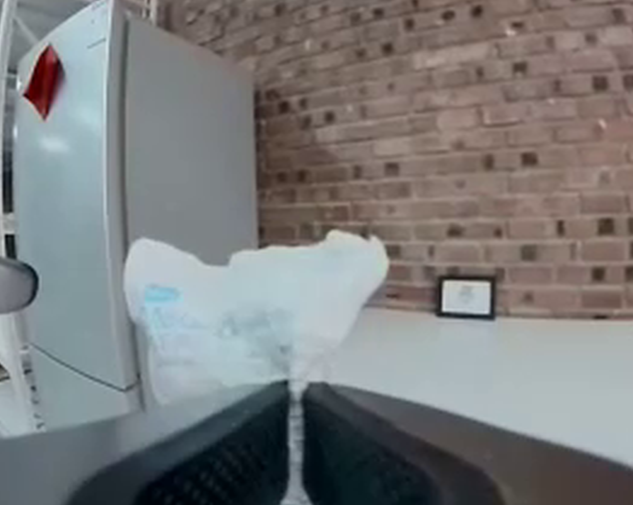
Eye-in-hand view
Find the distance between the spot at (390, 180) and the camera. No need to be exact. Approx. 40in
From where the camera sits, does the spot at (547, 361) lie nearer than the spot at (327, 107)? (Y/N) Y
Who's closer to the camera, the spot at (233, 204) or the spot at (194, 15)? The spot at (233, 204)
